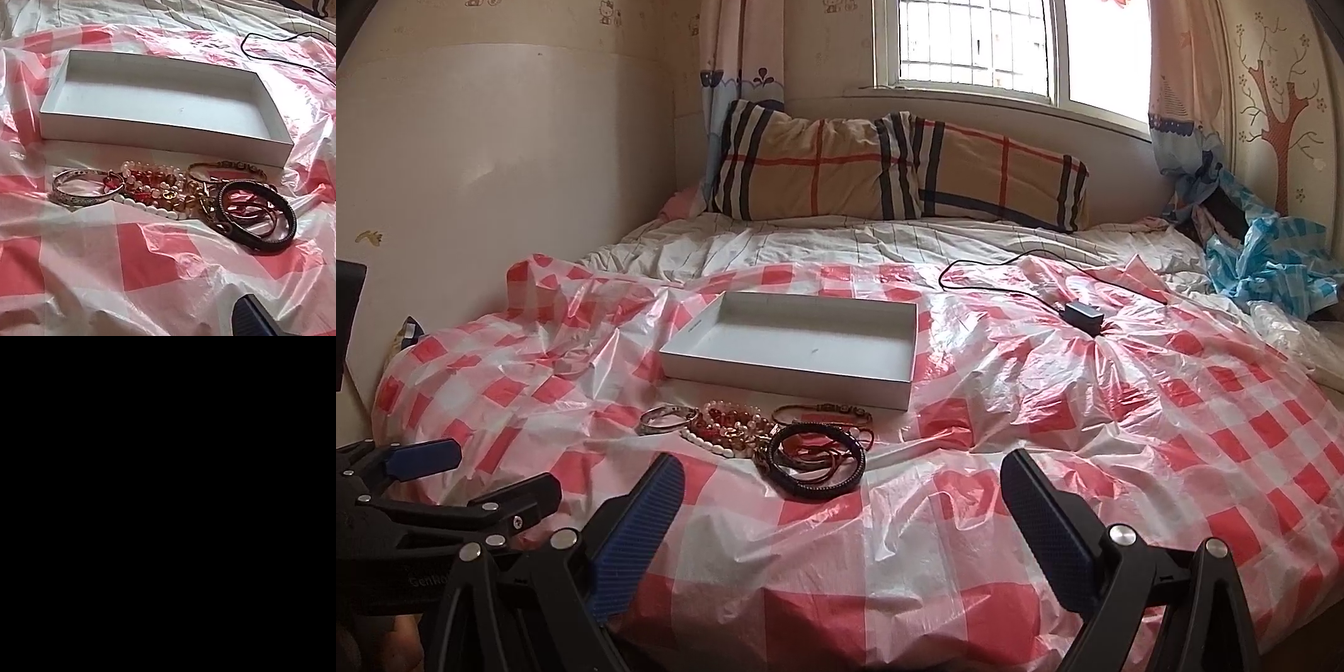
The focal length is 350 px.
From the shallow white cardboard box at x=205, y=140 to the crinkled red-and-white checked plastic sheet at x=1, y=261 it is 0.246 m.
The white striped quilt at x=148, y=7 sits 0.886 m from the camera.
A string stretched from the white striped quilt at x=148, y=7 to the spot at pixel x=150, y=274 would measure 0.835 m.
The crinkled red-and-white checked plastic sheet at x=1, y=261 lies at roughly 0.221 m from the camera.
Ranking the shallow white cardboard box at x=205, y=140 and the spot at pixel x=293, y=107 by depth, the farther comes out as the spot at pixel x=293, y=107.
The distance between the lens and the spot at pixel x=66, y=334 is 0.189 m.
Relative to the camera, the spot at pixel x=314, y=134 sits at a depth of 0.453 m.
